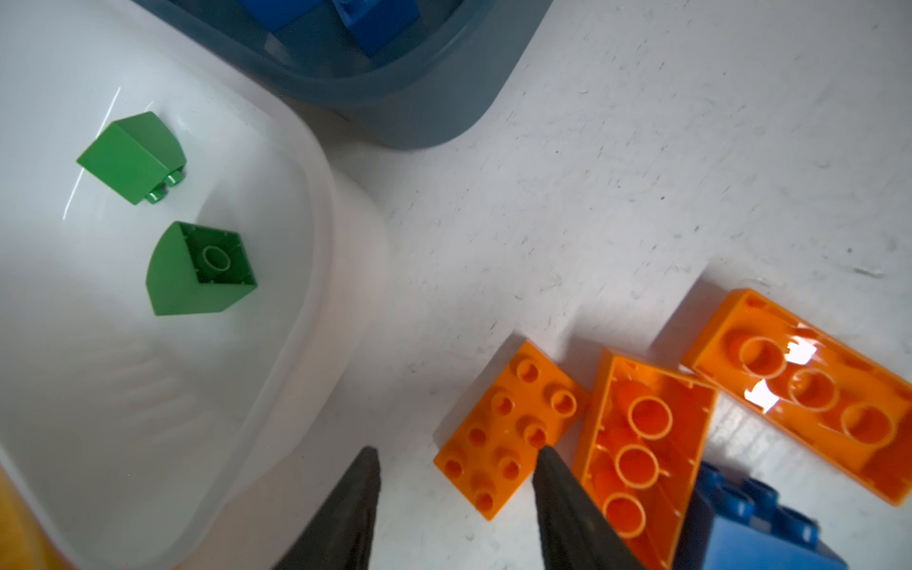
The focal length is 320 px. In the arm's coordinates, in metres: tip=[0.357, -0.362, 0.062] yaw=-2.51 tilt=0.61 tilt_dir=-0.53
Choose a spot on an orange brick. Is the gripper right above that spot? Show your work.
Orange brick: at (527, 410)
Spot straight below the gripper: (478, 416)
Offset right in the image ≈ 0.020 m
Offset up in the image ≈ 0.003 m
Image right, in the arm's axes = (cos(yaw), sin(yaw)) = (cos(-2.51), sin(-2.51)) = (-0.807, -0.590)
Image up, in the arm's axes = (-sin(yaw), cos(yaw)) = (0.590, -0.807)
Move = offset right * image right + offset up * image up = 0.020 * (-0.807, -0.590) + 0.003 * (0.590, -0.807) = (-0.014, -0.014) m
Target = tip + move = (0.357, -0.362) + (-0.014, -0.014) = (0.343, -0.376) m
Distance to move = sqrt((-0.014)^2 + (-0.014)^2) = 0.01980 m
Lined up (within 0.02 m)? 0.01980 < 0.02, so yes
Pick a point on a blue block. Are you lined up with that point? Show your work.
Blue block: at (745, 533)
Spot straight below the gripper: (478, 416)
Offset right in the image ≈ 0.082 m
Offset up in the image ≈ -0.019 m
Image right, in the arm's axes = (cos(yaw), sin(yaw)) = (cos(-2.51), sin(-2.51)) = (-0.807, -0.590)
Image up, in the arm's axes = (-sin(yaw), cos(yaw)) = (0.590, -0.807)
Move = offset right * image right + offset up * image up = 0.082 * (-0.807, -0.590) + (-0.019) * (0.590, -0.807) = (-0.077, -0.033) m
Target = tip + move = (0.357, -0.362) + (-0.077, -0.033) = (0.280, -0.395) m
Distance to move = sqrt((-0.077)^2 + (-0.033)^2) = 0.084 m
Lined up (within 0.02 m)? 0.084 >= 0.02, so no
